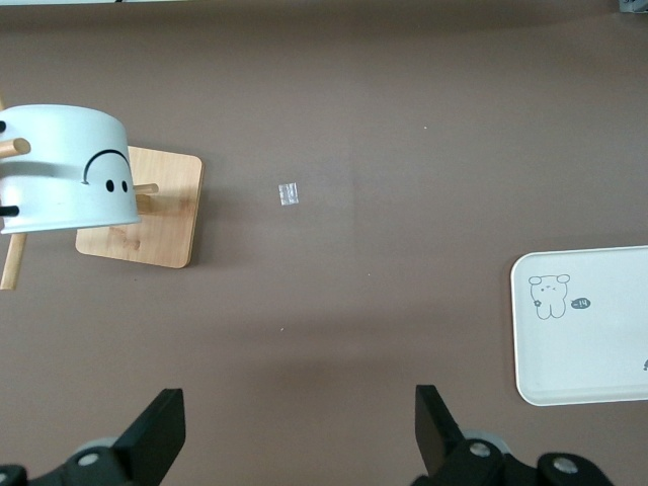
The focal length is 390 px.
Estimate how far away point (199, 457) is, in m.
0.566
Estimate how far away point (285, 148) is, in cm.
56.0
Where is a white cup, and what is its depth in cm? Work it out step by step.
Position in the image: (73, 182)
Endpoints: (60, 105), (70, 227)
Span in pixels = sqrt((70 - 60)^2 + (227 - 105)^2) = 122 px
Real span: about 8.7 cm
Distance from the camera = focal length * real span / span in pixels = 390 * 8.7 / 122 = 27.8 cm
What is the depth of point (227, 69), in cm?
55.8
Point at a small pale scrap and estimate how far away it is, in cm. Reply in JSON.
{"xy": [289, 196], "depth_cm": 56.1}
